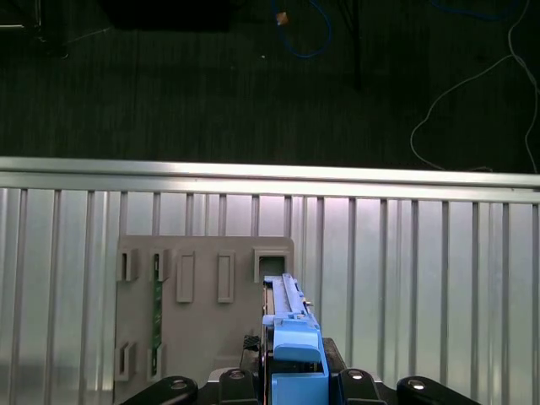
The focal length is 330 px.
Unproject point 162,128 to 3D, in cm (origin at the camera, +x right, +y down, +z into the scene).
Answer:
(-39.4, -28.5, 121.6)

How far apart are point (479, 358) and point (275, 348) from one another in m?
0.418

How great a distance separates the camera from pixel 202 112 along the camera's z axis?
1.222 meters

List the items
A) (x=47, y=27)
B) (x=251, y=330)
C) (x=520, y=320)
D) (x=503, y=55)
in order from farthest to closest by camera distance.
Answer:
(x=503, y=55)
(x=47, y=27)
(x=520, y=320)
(x=251, y=330)

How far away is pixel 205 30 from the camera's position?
1.230 m

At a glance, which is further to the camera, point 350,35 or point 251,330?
point 350,35

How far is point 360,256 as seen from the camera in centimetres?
41.1

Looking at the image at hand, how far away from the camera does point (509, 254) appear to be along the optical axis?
0.421 meters

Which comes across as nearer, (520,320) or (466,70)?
(520,320)

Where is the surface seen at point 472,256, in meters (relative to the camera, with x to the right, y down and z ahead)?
(0.255, 0.063, 0.418)

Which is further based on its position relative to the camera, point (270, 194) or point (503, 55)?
point (503, 55)

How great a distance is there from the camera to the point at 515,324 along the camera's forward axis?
418 millimetres

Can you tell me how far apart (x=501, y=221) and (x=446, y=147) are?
957 mm

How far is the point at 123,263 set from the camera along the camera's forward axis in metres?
0.370

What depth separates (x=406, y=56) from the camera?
1.266m

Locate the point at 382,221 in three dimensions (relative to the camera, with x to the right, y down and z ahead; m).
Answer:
(0.140, 0.018, 0.417)

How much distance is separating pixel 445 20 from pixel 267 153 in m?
0.871

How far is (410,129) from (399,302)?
1.013 m

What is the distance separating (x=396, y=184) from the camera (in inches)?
16.37

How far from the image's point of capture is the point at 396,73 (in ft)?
4.140

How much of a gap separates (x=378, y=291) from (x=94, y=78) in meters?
1.256

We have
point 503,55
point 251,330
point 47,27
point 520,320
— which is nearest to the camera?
point 251,330

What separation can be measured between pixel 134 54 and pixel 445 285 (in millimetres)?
1265
